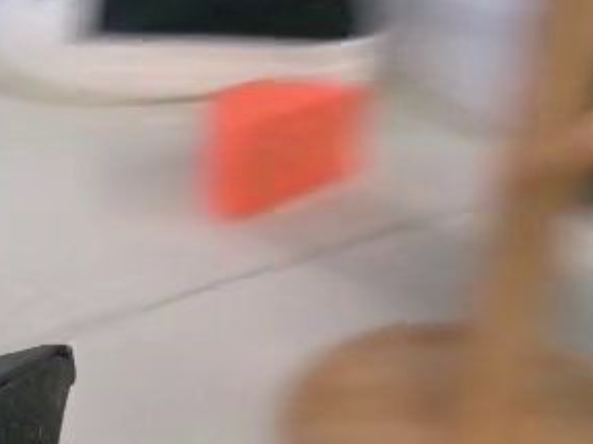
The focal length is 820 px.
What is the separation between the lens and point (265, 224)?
41.4 centimetres

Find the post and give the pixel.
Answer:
(565, 87)

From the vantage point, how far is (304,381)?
0.291m

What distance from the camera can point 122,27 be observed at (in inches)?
20.42

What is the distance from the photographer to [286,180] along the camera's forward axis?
43.0cm

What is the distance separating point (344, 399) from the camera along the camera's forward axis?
282 millimetres
